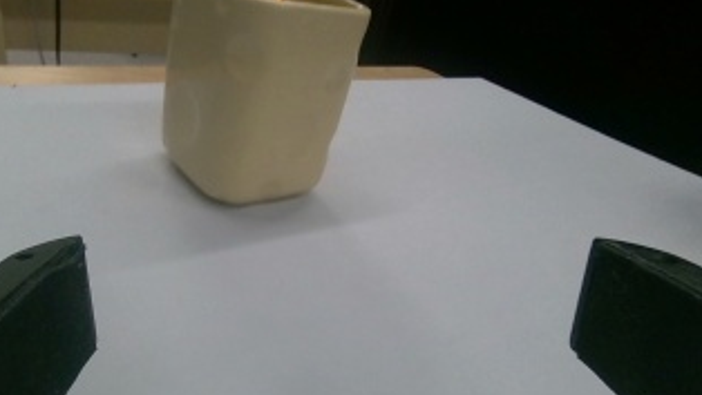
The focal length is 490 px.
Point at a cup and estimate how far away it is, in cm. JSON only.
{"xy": [262, 52], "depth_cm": 22.1}
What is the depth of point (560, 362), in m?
0.230
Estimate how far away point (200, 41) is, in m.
0.238
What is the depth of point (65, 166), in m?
0.277
